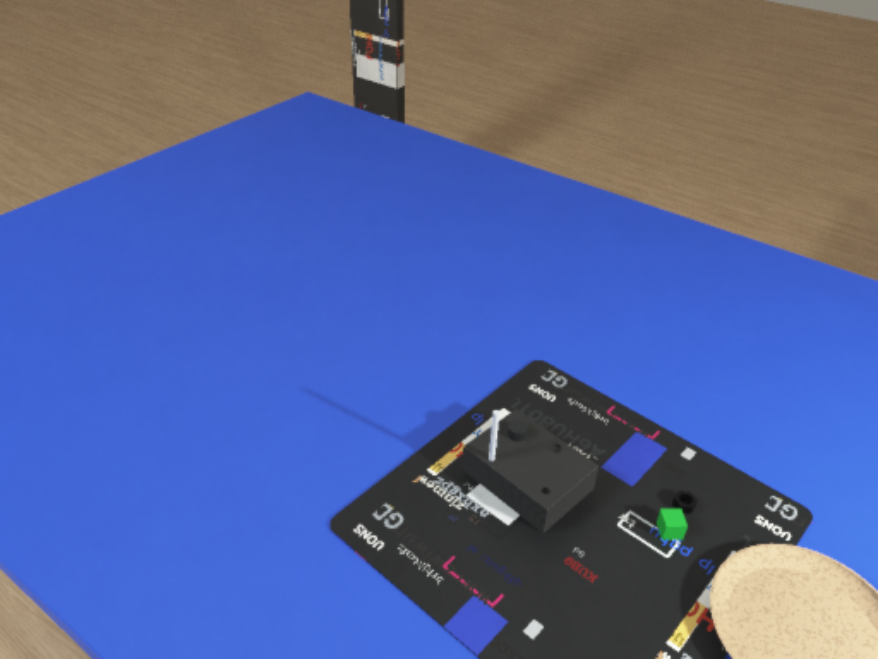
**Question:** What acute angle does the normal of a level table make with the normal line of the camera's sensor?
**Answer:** 52°

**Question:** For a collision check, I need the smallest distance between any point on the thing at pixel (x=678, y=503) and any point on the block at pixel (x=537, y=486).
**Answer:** 7.5 centimeters

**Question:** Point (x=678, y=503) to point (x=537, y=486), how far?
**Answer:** 14.1 centimeters

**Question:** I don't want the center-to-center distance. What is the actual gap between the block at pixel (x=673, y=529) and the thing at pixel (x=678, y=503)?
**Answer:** 1.2 centimeters

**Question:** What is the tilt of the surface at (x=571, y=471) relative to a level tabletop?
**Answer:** 0°

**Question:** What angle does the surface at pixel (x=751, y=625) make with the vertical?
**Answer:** 90°

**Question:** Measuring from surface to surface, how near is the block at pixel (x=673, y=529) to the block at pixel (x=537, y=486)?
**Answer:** 6.6 centimeters

